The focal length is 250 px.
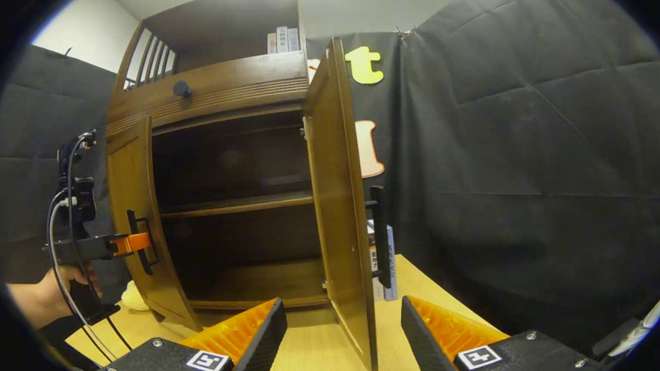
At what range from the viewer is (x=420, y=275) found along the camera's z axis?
28.93 inches

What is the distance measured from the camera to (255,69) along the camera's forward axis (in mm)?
473

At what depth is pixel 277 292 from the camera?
58.1 cm

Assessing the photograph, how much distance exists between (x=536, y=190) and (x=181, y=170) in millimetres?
1169

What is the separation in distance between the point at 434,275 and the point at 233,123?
0.99 m

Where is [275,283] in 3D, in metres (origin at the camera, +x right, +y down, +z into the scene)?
(-0.162, 0.322, 0.641)

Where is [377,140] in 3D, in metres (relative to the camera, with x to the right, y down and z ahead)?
(0.239, -0.259, 1.183)

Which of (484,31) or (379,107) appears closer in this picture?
(484,31)

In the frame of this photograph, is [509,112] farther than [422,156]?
No

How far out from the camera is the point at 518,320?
18.19 inches

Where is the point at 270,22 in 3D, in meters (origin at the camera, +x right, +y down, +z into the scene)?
(-0.237, -0.704, 0.707)

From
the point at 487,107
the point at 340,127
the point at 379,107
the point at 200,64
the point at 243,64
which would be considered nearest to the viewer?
the point at 340,127

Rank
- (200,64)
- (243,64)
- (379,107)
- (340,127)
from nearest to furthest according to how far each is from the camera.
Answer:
(340,127) → (243,64) → (200,64) → (379,107)

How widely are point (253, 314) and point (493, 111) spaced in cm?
82.4

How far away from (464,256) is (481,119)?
55.1 centimetres

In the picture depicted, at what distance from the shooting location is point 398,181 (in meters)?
1.18

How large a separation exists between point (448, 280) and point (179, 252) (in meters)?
1.08

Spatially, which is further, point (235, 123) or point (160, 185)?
point (160, 185)

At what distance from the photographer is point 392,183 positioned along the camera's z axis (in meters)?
1.18

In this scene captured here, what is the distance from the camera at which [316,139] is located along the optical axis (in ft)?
1.25

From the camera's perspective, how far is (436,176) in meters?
0.88

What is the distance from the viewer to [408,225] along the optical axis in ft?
3.71

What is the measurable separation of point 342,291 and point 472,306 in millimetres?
667
